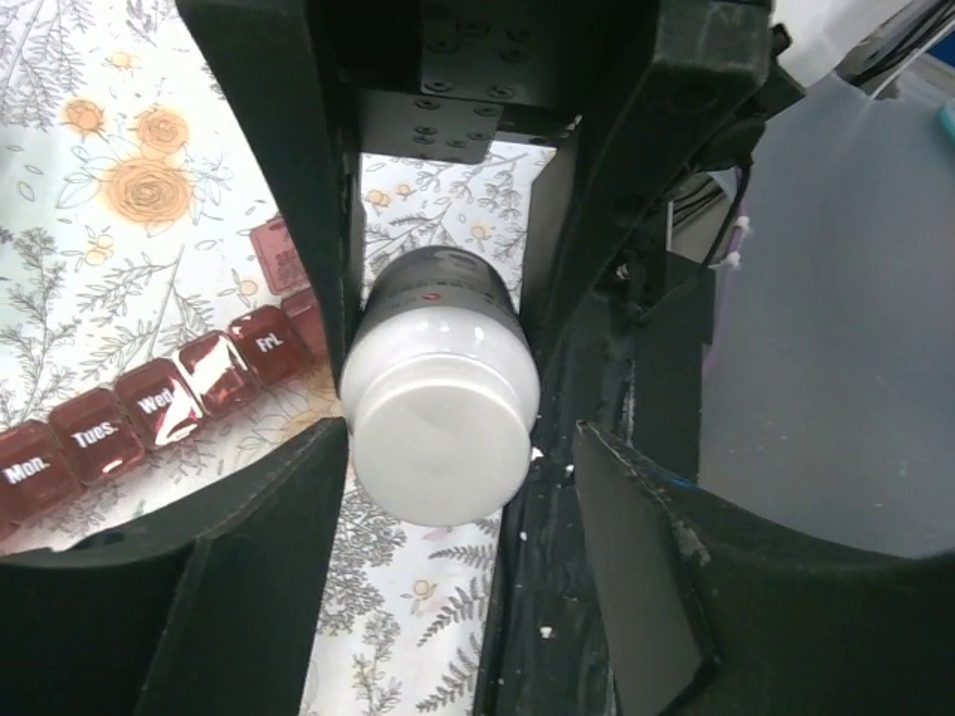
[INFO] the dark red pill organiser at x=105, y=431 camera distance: 260mm
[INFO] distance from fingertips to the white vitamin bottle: 33mm
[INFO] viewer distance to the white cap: 124mm
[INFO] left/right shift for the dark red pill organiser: left: 160mm
